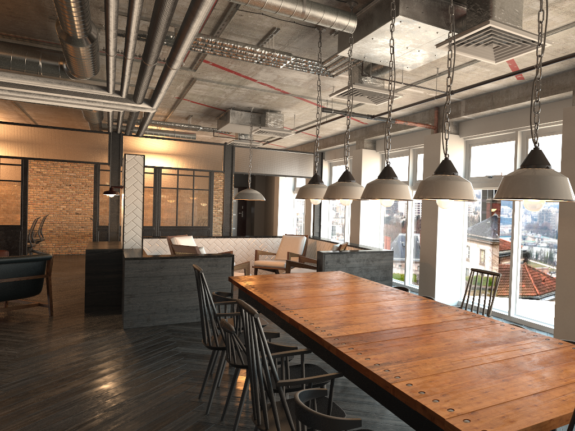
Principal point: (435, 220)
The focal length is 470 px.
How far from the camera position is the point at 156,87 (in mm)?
5160

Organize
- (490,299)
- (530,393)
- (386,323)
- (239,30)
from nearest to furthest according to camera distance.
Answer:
(530,393), (386,323), (490,299), (239,30)

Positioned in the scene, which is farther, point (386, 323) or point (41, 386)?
point (41, 386)

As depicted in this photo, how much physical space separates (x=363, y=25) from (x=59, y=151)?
7553 mm

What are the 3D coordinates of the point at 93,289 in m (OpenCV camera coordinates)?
(-4.51, 0.92, 6.16)

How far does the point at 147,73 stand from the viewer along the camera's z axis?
14.5ft

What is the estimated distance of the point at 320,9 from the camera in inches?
132

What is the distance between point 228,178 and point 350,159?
2.68 metres

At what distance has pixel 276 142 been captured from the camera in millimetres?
12102

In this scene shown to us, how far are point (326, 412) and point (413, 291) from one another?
6.12 meters

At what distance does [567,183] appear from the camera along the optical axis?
1.96 meters

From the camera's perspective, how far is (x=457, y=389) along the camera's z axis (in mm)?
1852

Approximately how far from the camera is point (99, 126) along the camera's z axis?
861cm

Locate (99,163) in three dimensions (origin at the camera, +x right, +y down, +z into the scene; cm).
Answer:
(-617, -104, 857)

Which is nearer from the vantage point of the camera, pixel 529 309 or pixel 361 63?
pixel 361 63

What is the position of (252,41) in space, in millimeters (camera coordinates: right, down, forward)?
(-1814, -1767, 4625)

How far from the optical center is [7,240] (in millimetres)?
8694

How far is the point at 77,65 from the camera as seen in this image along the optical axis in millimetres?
4452

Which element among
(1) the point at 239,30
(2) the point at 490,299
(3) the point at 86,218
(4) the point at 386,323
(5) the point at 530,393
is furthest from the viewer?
(3) the point at 86,218

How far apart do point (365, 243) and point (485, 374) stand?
7667 millimetres

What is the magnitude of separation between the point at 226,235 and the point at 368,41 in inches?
270

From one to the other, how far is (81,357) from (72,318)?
1809 millimetres

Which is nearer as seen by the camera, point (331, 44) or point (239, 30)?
point (239, 30)
